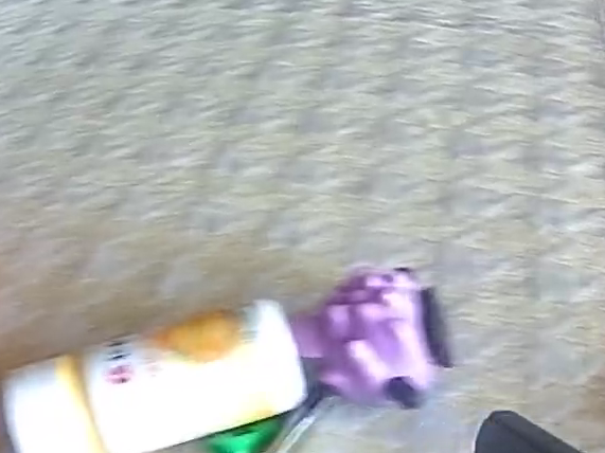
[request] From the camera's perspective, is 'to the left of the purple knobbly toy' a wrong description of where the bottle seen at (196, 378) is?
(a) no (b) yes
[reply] a
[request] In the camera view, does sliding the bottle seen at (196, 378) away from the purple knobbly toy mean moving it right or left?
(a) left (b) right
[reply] a
